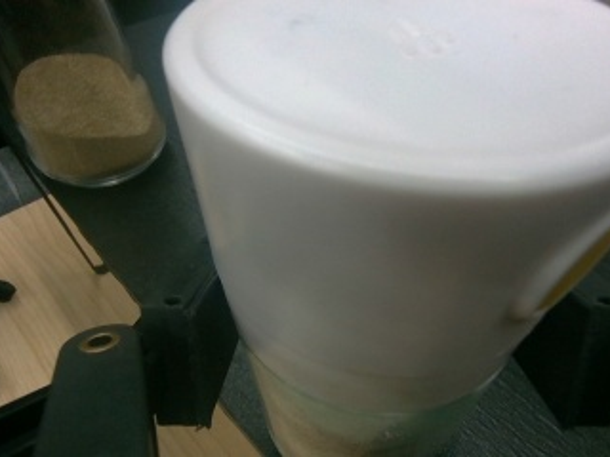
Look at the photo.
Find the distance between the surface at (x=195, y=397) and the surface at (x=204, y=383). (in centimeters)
approximately 0.3 cm

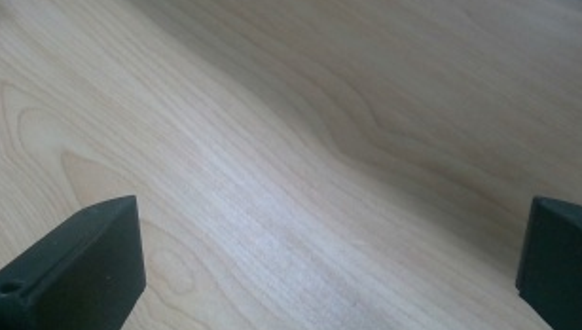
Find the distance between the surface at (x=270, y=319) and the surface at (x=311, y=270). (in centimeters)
approximately 2.4 cm

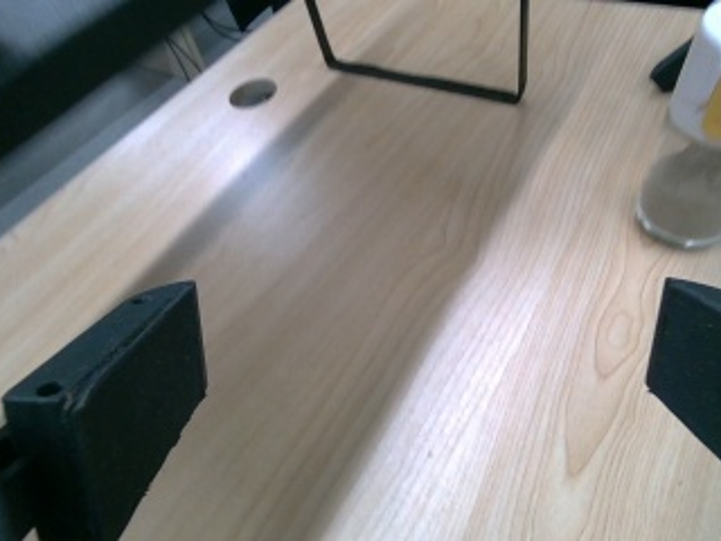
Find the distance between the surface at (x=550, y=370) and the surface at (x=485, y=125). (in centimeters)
approximately 21.0 cm

